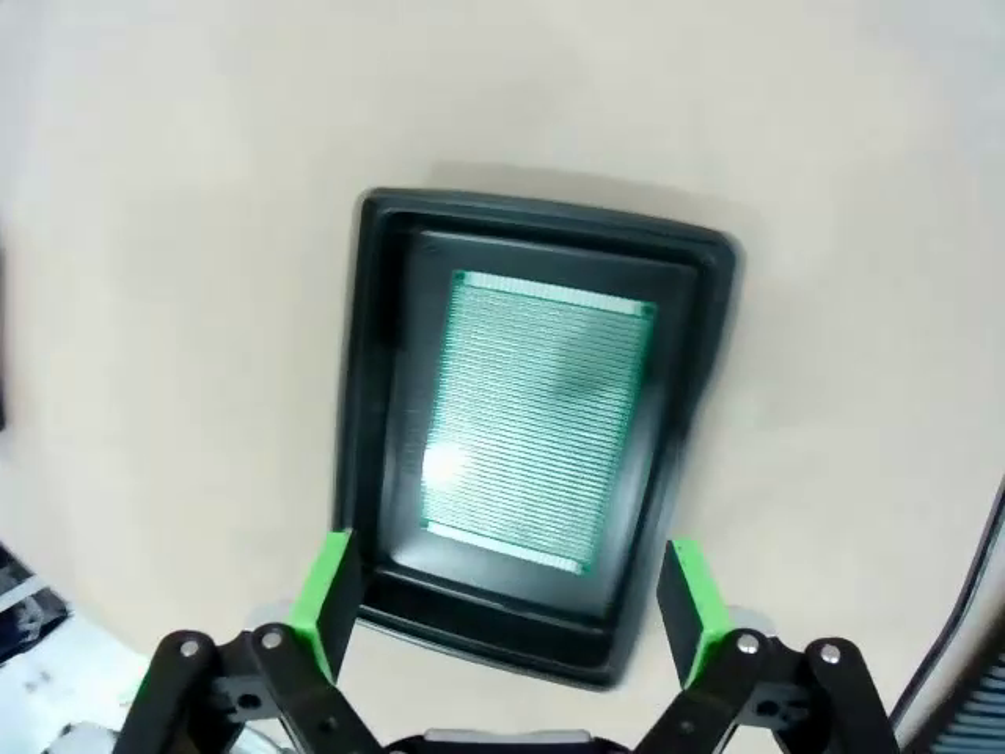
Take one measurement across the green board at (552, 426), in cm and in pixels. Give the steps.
Real size: about 8.1 cm
Edge pixels: (434, 404), (624, 440)
Size in the image = sqrt((624 - 434)^2 + (440 - 404)^2) = 193 px
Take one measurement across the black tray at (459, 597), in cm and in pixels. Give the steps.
Real size: about 13.1 cm
Edge pixels: (341, 405), (677, 461)
Size in the image = sqrt((677 - 341)^2 + (461 - 405)^2) = 341 px
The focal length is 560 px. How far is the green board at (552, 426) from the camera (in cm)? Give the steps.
Depth = focal length * real size / size in the image = 560 * 8.1 / 193 = 23.5 cm
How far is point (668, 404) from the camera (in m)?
0.21
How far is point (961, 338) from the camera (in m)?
0.17
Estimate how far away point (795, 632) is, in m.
0.22
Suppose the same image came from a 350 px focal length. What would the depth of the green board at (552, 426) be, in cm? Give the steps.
Depth = focal length * real size / size in the image = 350 * 8.1 / 193 = 14.7 cm
